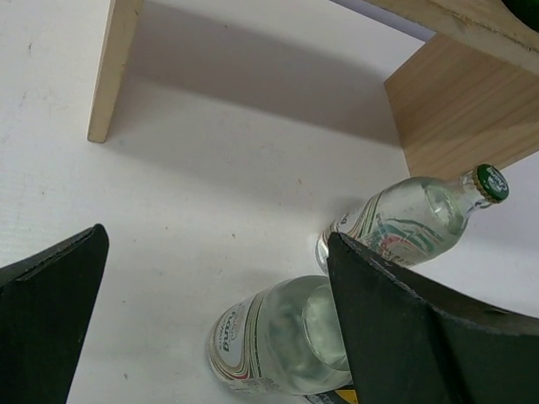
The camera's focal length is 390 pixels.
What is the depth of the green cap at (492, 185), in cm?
24.7
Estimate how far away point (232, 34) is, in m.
0.471
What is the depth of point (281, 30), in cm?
51.7
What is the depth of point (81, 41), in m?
0.376
